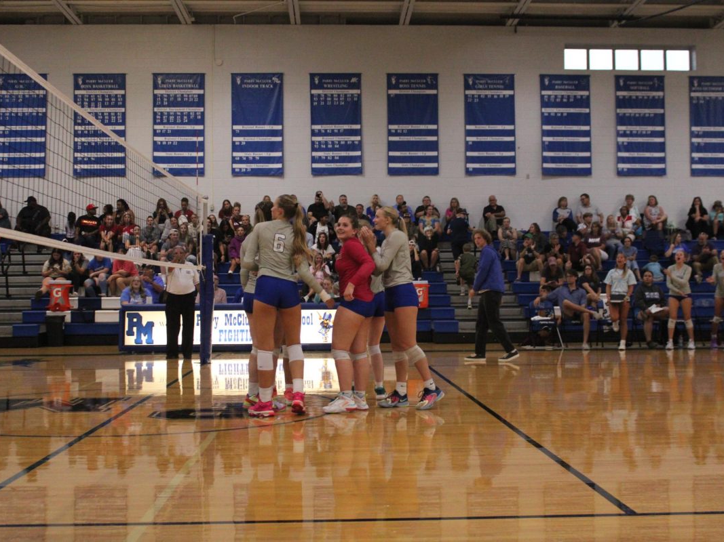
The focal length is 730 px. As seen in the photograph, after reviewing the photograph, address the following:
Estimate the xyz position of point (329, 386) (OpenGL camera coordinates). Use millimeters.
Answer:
(-375, -1334, -8412)

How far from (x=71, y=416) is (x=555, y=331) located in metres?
10.4

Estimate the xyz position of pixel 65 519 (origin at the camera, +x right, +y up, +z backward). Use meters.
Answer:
(-1.45, -1.22, -3.59)

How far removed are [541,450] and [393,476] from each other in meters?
1.24

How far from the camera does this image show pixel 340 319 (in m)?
6.28

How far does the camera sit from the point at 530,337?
1421 cm

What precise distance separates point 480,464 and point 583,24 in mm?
18028

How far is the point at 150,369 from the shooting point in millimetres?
10377

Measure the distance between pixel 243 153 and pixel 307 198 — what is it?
6.80ft

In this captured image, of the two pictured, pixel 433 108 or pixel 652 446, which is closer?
pixel 652 446

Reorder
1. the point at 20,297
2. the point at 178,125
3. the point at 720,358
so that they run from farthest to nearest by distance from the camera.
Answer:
1. the point at 178,125
2. the point at 20,297
3. the point at 720,358

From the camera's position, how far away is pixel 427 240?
17.9 m

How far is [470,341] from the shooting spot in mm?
15119

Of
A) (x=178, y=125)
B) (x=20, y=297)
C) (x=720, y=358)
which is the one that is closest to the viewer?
(x=720, y=358)

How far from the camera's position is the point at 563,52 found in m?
19.9

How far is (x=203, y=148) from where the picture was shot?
19418mm

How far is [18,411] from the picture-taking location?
6.79m

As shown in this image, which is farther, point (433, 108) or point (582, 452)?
point (433, 108)

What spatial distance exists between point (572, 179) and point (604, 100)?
7.76 ft

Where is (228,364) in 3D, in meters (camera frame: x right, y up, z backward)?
(-2.02, -1.41, -11.07)

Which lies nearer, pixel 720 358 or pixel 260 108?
pixel 720 358

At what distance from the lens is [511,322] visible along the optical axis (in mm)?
15895

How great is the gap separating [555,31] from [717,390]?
1449 centimetres
